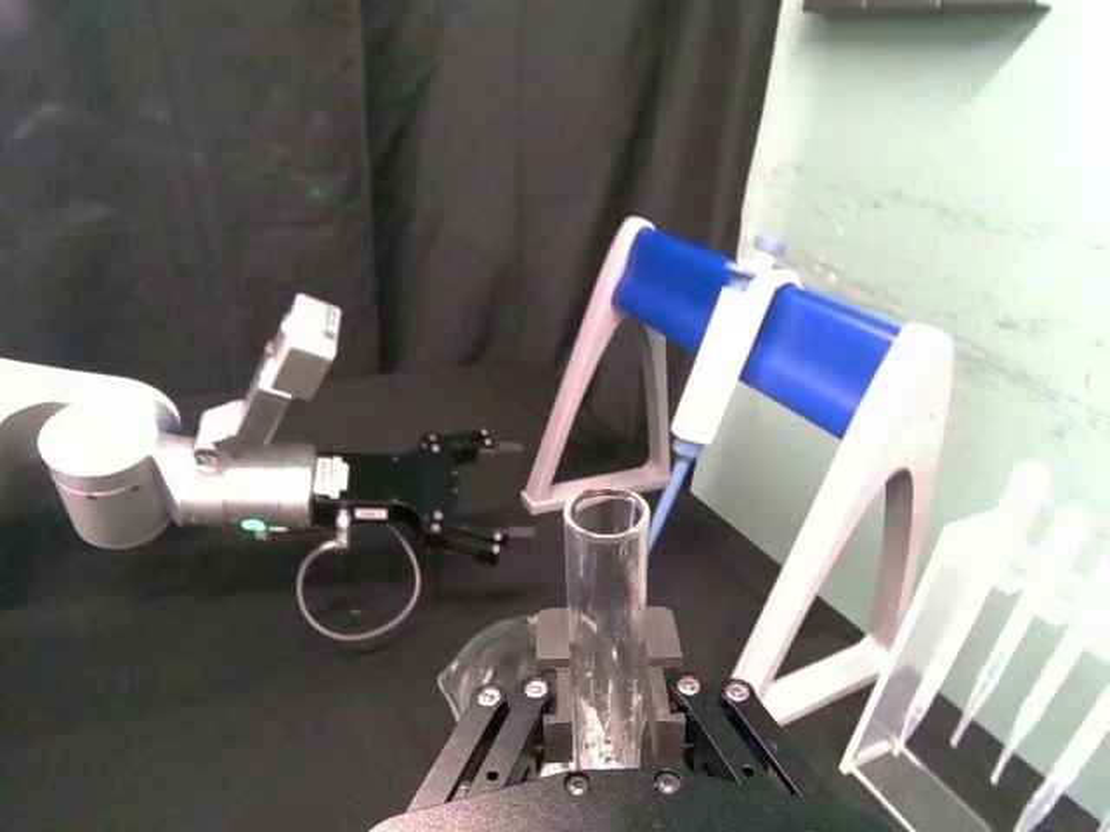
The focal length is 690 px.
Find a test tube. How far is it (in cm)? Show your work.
Pixel: (607, 520)
Edges: (569, 629), (642, 629)
Span in the image = 642 − 569 = 73 px
Actual span ≈ 1.5 cm
Depth = focal length × actual span ÷ span in the image = 690 × 1.5 ÷ 73 = 14.2 cm
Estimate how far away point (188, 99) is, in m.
0.661
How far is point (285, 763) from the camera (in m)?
0.397
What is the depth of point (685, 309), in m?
0.506
